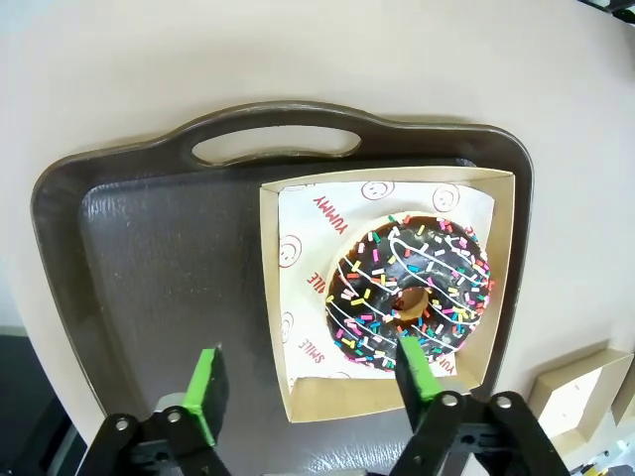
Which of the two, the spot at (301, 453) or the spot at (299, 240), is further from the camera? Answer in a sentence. The more distant is the spot at (301, 453).
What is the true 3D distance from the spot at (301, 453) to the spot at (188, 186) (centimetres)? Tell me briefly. 22.8 cm
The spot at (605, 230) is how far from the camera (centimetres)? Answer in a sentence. That's 23.0 cm.
